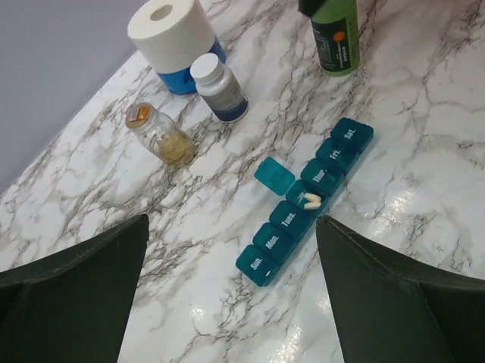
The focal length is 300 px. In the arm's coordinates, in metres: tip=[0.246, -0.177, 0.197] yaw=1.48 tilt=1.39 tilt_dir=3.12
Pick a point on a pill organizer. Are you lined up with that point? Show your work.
Pill organizer: at (292, 219)
Going straight down, the gripper lands at: (308, 283)
Error right in the image ≈ -0.004 m
Error up in the image ≈ 0.059 m
Image right, in the arm's axes = (cos(yaw), sin(yaw)) = (cos(1.48), sin(1.48)) = (0.091, 0.996)
Image up, in the arm's axes = (-sin(yaw), cos(yaw)) = (-0.996, 0.091)
Move = error right · image right + error up · image up = -0.004 · (0.091, 0.996) + 0.059 · (-0.996, 0.091) = (-0.059, 0.001) m
Target = tip + move = (0.246, -0.177) + (-0.059, 0.001) = (0.187, -0.176) m
Length of the move = √((-0.059)² + 0.001²) = 0.059 m
Lined up (within 0.02 m)? 0.059 ≥ 0.02, so no
